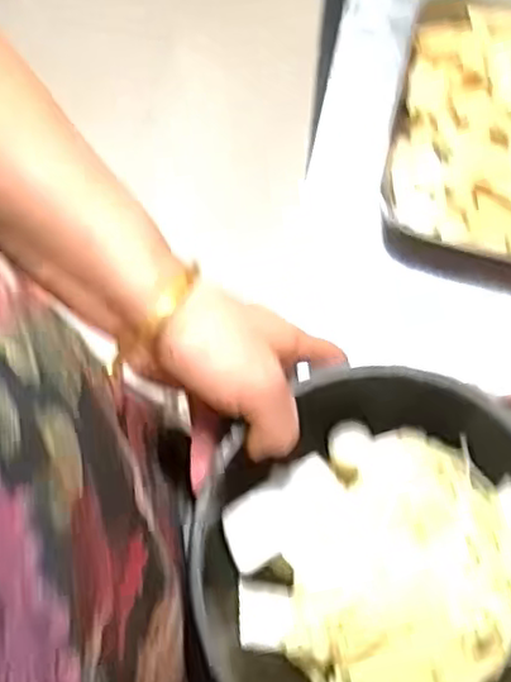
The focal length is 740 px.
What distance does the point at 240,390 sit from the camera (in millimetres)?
334

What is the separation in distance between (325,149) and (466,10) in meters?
1.04

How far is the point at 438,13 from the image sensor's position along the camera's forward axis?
20.25 inches

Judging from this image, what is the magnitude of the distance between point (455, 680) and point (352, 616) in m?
0.06

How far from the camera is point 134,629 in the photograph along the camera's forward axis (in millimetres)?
259

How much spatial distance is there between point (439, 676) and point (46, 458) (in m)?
0.28

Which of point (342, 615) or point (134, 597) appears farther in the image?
point (342, 615)

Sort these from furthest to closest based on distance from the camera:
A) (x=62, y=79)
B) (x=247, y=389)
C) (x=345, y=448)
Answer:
(x=62, y=79) → (x=345, y=448) → (x=247, y=389)

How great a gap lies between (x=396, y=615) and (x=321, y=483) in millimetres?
69

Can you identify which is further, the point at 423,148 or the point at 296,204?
the point at 296,204

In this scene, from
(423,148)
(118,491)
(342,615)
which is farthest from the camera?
(423,148)

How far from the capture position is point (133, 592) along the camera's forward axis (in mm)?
254

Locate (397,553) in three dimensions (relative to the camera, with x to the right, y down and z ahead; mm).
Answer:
(68, 98, 373)

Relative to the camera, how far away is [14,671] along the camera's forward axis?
139 mm

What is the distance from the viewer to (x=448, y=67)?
1.685 feet

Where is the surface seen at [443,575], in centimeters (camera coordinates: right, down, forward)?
(8.9, 10.8, 37.1)

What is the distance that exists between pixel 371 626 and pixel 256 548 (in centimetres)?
6.4

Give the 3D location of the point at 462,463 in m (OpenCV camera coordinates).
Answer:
(0.107, 0.061, 0.398)

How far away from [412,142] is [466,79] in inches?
2.33

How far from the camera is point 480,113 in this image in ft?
1.65

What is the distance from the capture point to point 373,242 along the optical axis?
1.61 m

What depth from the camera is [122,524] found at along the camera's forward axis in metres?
0.24
